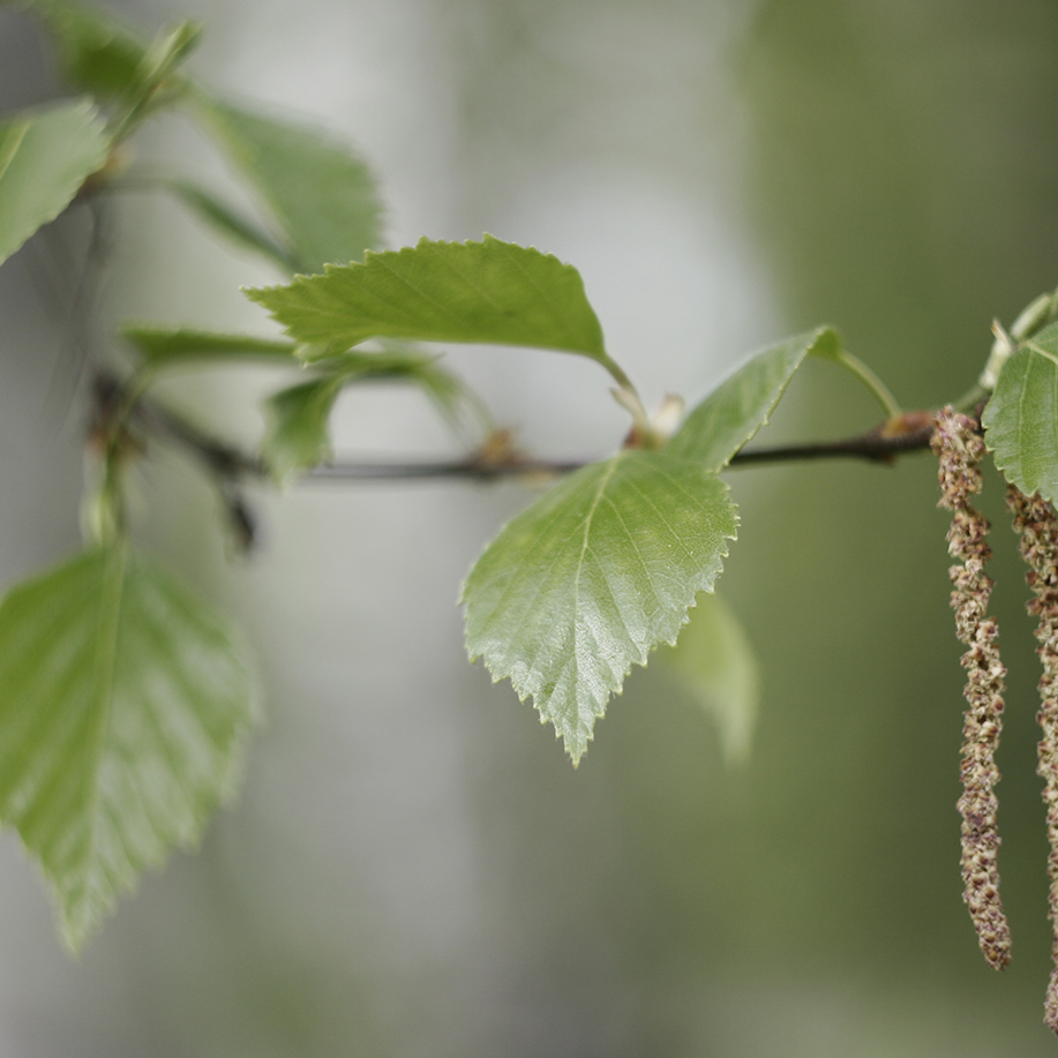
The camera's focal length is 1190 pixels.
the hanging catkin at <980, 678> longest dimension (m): 0.056
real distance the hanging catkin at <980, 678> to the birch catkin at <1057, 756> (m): 0.013
